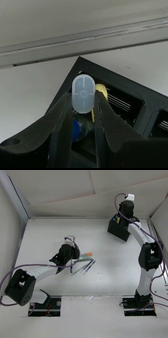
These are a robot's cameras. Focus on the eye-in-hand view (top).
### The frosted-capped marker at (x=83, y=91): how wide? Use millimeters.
approximately 13 millimeters

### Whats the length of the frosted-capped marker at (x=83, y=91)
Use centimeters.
approximately 2 centimeters

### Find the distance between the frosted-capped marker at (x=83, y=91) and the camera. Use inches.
approximately 5 inches

